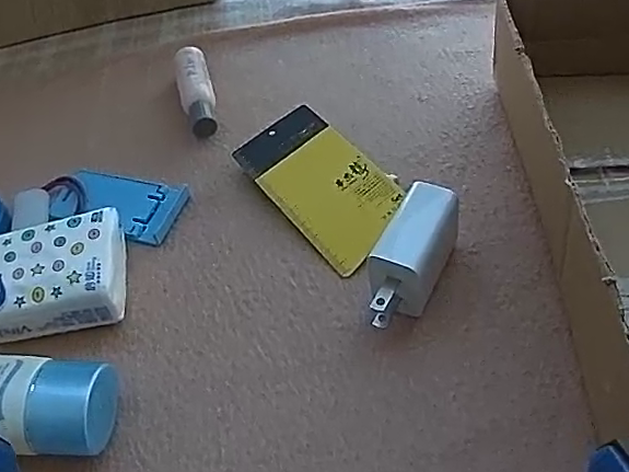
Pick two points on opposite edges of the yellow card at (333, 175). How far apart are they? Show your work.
True size ≈ 5.0 cm
Endpoints: (288, 217), (361, 151)
Size in the image = √((361 − 288)² + (217 − 151)²) = 98 px
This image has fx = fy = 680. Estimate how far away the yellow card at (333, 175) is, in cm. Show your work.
Distance = focal length × true size / size in the image = 680 × 5.0 / 98 = 34.7 cm
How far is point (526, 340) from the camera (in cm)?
27.6
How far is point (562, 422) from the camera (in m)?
0.25
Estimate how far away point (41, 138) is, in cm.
41.3
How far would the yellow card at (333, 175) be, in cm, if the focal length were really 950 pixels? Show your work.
Distance = focal length × true size / size in the image = 950 × 5.0 / 98 = 48.5 cm
